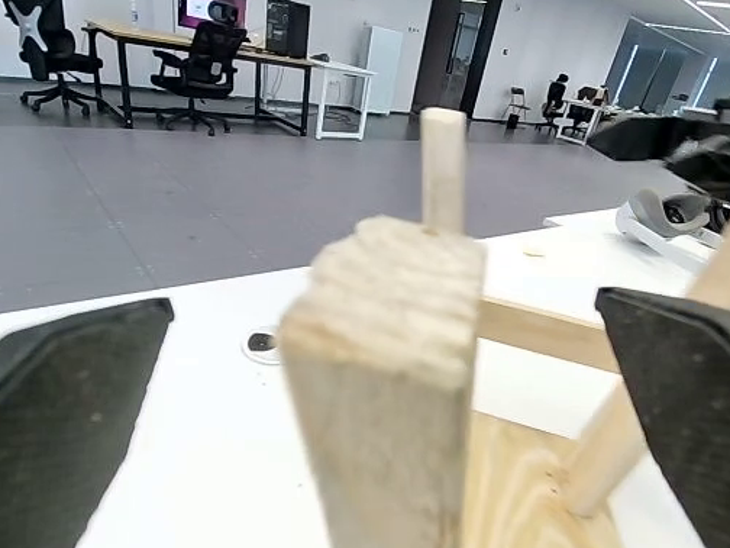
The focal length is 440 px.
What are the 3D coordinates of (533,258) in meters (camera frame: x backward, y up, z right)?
(-0.753, 0.026, 0.289)

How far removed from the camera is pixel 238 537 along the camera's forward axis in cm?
26.3

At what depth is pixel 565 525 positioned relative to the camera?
278mm

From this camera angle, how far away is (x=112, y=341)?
0.07 m

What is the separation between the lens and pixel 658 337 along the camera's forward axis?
0.08 metres

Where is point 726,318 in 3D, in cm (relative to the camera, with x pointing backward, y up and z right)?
(-6.7, -0.7, 5.5)

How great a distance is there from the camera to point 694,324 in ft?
0.23

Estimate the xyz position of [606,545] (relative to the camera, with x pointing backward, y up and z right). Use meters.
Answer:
(-0.271, -0.171, 0.151)

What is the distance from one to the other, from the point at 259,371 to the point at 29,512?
0.35 meters

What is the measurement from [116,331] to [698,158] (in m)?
0.31

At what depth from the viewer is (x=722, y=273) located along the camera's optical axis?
0.631ft

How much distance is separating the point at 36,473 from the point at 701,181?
1.089 ft

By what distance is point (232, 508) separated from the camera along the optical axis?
27.9 centimetres

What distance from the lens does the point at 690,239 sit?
80.8 cm

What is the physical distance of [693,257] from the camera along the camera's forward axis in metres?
0.74

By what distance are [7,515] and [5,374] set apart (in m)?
0.02

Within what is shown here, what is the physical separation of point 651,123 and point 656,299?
0.26 metres

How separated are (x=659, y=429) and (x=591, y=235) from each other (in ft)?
3.09
